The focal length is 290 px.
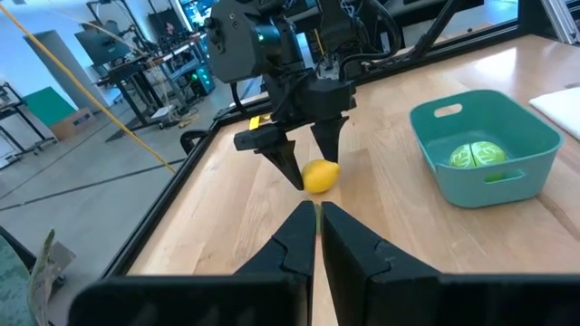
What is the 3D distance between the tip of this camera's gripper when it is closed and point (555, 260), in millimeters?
229

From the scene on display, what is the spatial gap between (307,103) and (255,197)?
0.17 metres

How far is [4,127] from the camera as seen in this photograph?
4.78 metres

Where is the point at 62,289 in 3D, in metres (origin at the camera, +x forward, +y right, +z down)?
(1.897, -1.500, 0.809)

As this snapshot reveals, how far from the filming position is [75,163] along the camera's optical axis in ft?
14.10

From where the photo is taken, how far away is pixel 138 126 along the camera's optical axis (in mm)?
4619

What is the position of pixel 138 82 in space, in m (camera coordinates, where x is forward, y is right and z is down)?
(4.394, -2.323, -1.252)

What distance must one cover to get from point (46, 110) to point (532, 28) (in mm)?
6558

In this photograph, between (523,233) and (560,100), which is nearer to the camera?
(523,233)

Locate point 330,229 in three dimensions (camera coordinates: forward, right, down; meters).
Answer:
(0.087, 0.011, 0.019)

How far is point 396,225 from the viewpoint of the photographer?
0.31 meters

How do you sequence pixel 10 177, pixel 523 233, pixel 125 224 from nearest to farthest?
pixel 523 233 < pixel 125 224 < pixel 10 177

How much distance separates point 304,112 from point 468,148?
184 mm

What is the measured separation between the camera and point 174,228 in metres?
0.45

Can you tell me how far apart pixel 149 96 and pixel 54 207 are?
213.4 cm

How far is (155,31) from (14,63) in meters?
2.51

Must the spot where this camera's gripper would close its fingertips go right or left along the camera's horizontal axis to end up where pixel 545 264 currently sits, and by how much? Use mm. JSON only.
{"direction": "right", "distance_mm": 183}

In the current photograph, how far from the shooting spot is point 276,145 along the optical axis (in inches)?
13.94

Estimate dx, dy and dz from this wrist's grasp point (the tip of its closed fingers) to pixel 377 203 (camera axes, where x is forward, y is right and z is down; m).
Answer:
(0.235, 0.090, 0.025)

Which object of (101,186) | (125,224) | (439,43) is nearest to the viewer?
(439,43)

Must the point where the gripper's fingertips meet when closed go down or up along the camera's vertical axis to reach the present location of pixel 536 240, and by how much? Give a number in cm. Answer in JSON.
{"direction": "down", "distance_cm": 4.3}

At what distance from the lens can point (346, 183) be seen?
0.40m

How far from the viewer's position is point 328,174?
1.257 ft

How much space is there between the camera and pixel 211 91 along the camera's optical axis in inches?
198.03

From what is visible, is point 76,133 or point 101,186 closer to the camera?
point 101,186

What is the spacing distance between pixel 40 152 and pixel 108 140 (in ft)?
5.42
